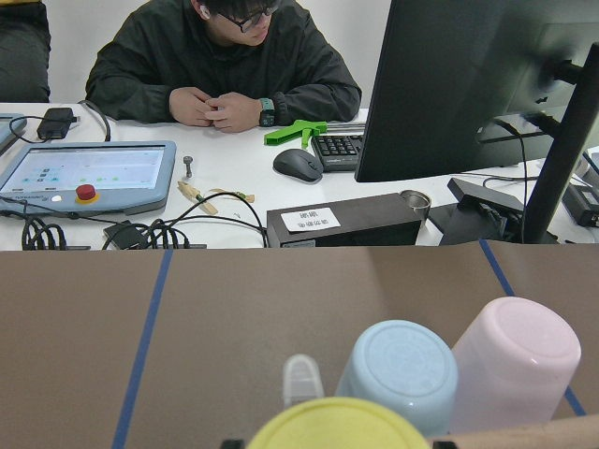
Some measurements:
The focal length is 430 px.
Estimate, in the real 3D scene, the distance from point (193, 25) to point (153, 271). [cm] 77.0 centimetres.
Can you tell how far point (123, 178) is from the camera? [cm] 78.3 centimetres.
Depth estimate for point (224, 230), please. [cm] 72.9 centimetres.
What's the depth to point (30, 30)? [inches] 51.8 inches.
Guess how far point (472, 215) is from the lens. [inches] 28.5 inches.
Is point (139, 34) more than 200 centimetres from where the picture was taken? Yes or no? No.
